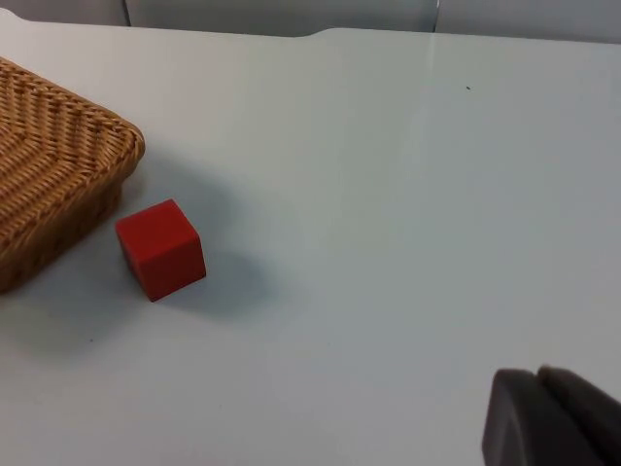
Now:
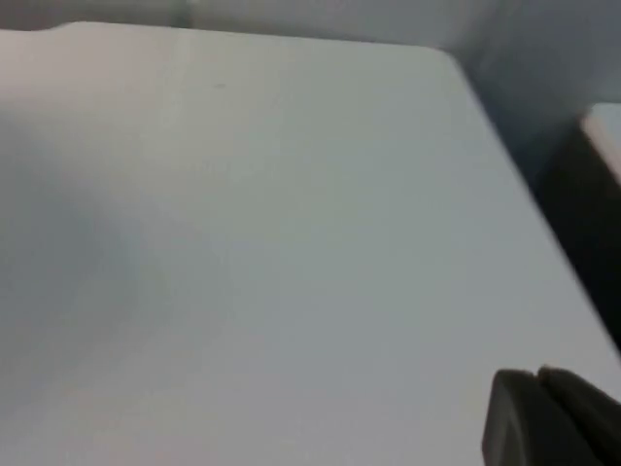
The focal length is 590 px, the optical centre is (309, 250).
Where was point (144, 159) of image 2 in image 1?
[410, 157]
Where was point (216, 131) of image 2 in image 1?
[480, 134]
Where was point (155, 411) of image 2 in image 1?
[412, 395]
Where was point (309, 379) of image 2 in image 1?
hidden
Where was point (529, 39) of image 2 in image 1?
out of view
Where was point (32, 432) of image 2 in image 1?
[307, 392]
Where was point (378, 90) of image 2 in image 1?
out of view
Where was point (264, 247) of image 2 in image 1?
[526, 254]
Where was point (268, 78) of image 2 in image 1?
[538, 81]
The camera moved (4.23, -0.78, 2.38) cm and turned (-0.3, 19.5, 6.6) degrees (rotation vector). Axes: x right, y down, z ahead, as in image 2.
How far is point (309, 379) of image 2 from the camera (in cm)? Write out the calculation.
In image 1: hidden, so can't triangulate
Estimated depth ≈ 43.4 cm
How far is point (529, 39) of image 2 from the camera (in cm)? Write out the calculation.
In image 1: out of view, so can't triangulate
Estimated depth ≈ 80.2 cm
